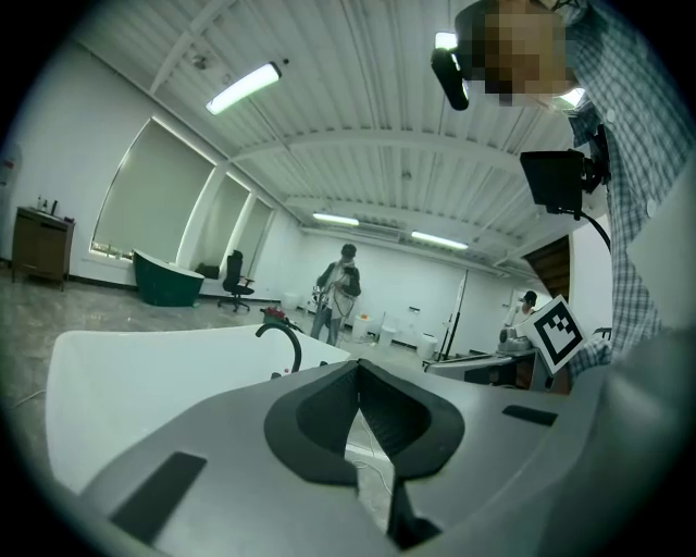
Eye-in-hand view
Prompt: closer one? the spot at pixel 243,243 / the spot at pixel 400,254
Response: The spot at pixel 243,243.

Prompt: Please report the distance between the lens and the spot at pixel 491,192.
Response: About 178 cm.

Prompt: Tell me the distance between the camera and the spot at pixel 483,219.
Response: About 244 cm.

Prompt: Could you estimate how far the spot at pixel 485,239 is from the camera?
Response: About 267 cm.

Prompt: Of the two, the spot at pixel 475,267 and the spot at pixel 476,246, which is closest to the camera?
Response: The spot at pixel 476,246.

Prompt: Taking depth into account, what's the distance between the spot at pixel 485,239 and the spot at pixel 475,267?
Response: About 121 cm.

